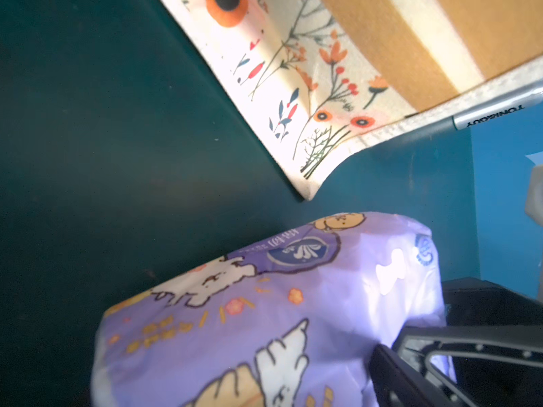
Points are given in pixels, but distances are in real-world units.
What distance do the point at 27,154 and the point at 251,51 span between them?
109 millimetres

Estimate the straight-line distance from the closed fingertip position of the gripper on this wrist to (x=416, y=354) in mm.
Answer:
72

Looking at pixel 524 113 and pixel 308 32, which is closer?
pixel 308 32

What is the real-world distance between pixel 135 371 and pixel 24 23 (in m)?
0.118

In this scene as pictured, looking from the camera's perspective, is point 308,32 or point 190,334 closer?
point 190,334

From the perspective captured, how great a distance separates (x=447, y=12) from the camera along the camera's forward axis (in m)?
0.079

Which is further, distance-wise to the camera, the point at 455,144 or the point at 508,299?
the point at 455,144

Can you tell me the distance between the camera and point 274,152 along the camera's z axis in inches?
5.70

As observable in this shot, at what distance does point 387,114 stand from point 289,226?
8.1cm

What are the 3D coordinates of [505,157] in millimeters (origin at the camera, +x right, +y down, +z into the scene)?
(467, -85, 481)

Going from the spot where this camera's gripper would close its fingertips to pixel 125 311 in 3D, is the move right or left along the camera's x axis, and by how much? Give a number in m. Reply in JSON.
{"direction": "left", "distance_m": 0.046}

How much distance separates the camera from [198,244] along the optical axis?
11.3 cm

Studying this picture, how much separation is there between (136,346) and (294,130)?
133mm

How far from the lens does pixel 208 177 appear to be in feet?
0.393

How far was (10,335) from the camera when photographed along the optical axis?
7.0 centimetres

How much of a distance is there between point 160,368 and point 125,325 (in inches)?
0.85

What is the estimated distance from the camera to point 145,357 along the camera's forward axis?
0.061 meters

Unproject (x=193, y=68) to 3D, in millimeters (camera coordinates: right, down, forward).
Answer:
(-41, -66, 120)

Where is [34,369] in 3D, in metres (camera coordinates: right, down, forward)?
(-0.082, 0.053, 0.072)

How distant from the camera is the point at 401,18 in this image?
0.272 ft

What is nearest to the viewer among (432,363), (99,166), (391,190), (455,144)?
(99,166)

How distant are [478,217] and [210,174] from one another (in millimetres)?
595

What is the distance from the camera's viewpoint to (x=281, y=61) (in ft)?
0.415

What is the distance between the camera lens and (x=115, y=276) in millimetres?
90

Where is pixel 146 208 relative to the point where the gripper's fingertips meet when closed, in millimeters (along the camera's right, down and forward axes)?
(-52, -52, 6)

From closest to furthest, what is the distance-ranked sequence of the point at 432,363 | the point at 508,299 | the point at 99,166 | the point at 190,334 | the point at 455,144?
the point at 190,334, the point at 99,166, the point at 432,363, the point at 508,299, the point at 455,144

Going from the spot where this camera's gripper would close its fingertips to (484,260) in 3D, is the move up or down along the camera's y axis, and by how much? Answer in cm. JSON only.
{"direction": "down", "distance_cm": 5.7}
